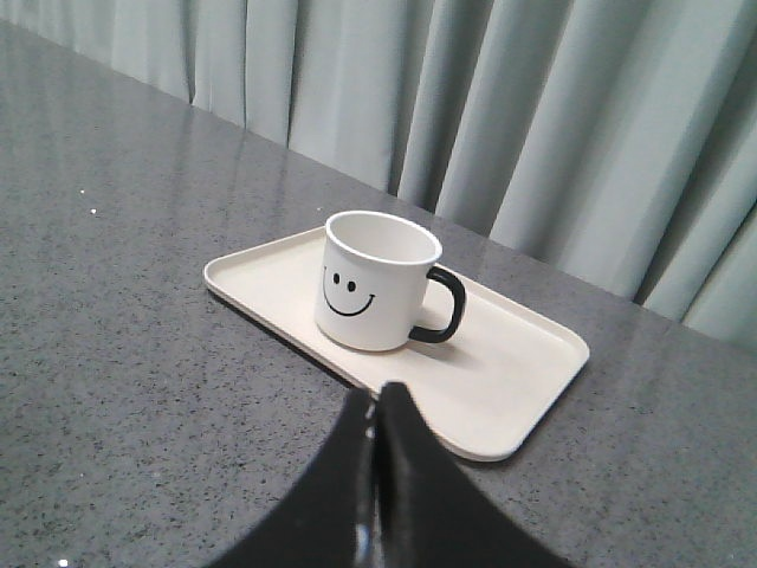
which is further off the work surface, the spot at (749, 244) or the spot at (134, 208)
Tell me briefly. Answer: It's the spot at (749, 244).
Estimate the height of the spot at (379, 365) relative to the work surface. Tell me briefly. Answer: It's 0.0 inches up.
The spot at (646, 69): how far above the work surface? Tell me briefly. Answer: It's 9.2 inches up.
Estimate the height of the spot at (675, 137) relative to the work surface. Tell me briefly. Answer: Its height is 7.1 inches.
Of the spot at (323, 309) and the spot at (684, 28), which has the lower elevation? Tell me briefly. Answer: It's the spot at (323, 309).
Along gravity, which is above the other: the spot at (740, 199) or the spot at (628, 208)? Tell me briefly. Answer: The spot at (740, 199) is higher.
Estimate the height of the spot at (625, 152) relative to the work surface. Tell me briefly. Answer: Its height is 5.9 inches.
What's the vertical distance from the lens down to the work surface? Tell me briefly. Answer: The camera is at 10.7 inches.
